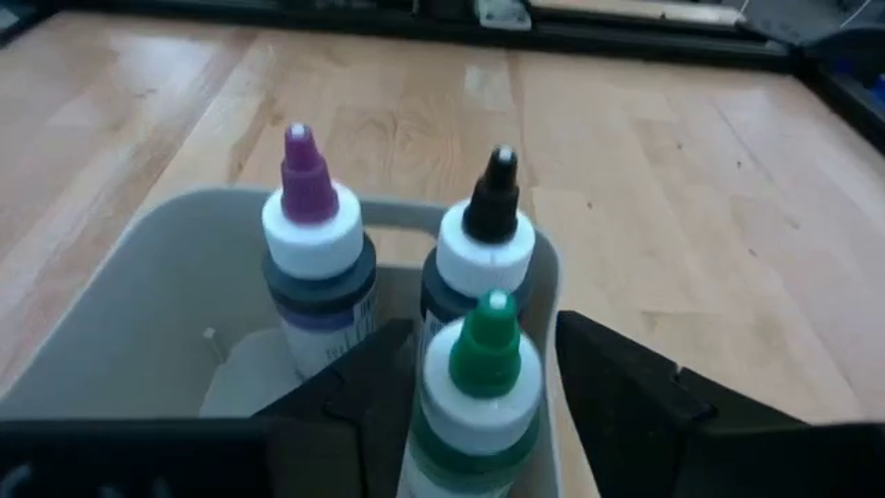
> Explaining to a person looking back at the camera: is the purple-tipped bottle at <315, 235> on their left or right relative to the green-tipped bottle at <480, 381>?
Right
> To touch the green-tipped bottle at <480, 381> and then the purple-tipped bottle at <315, 235>, should the gripper travel to the right or left?
Left
